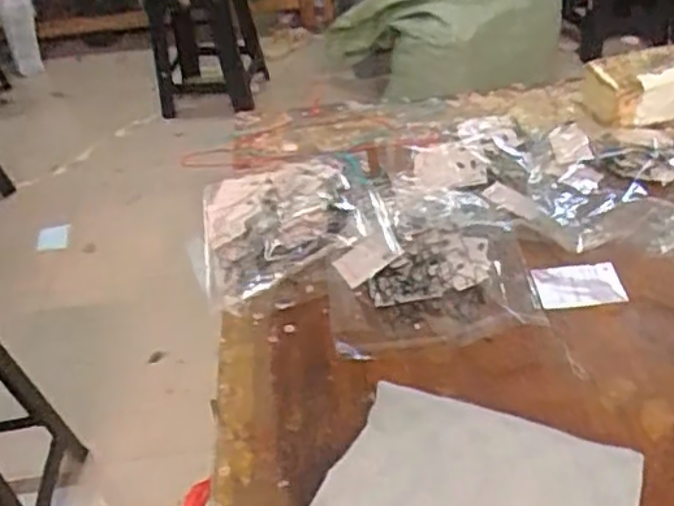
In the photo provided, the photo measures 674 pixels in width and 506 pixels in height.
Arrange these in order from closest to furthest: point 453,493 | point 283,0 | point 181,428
point 453,493 → point 181,428 → point 283,0

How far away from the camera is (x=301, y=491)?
0.704 m

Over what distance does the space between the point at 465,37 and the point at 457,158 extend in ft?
4.003

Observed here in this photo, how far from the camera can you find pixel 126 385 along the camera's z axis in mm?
1793

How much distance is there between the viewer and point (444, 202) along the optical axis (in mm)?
980

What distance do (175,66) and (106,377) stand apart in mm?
1314

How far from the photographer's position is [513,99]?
1193mm

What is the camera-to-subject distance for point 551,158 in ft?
3.427

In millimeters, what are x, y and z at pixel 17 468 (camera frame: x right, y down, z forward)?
(-661, 449, 1618)

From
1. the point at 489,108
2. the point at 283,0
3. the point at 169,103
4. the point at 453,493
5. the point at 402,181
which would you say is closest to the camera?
the point at 453,493

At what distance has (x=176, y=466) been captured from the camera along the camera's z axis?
161.6 centimetres

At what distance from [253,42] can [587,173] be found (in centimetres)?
200.2

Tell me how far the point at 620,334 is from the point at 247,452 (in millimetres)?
420

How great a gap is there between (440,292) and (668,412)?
0.936 feet

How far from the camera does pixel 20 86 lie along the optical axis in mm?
2644

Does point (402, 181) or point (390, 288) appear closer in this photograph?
point (390, 288)

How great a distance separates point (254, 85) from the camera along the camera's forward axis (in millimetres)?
2720

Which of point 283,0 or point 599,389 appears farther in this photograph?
point 283,0

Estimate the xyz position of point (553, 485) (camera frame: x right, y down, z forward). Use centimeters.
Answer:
(18.4, 19.8, 63.1)

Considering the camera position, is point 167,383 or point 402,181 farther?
point 167,383

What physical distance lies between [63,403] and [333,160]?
1066mm

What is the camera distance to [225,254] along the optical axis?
3.217ft

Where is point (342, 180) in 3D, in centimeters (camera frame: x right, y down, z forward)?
(0.9, -10.1, 105.8)
